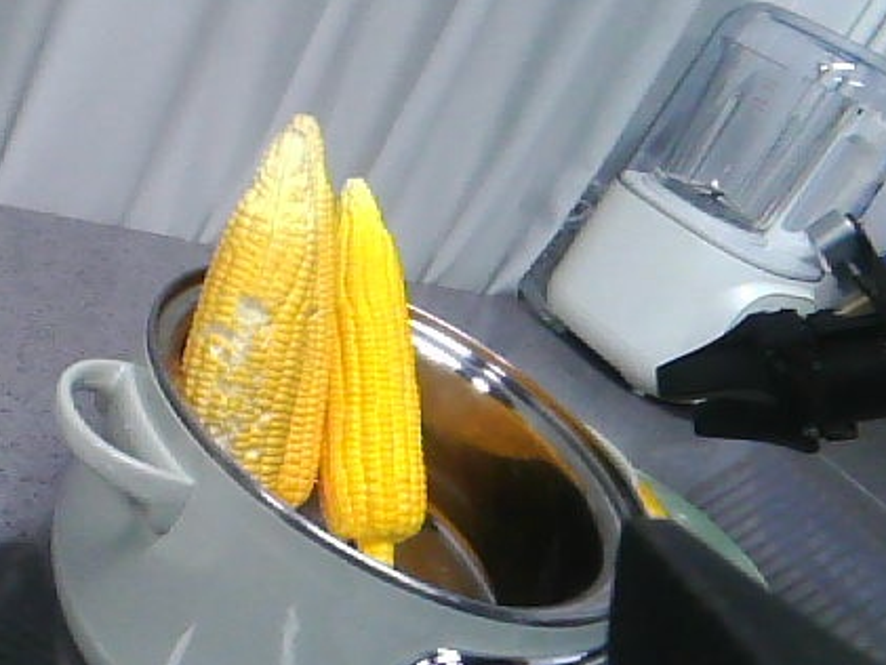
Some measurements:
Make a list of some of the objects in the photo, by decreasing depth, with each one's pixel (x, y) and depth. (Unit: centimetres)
- yellow corn cob: [373, 487]; 46.9 cm
- yellow corn cob: [259, 344]; 41.0 cm

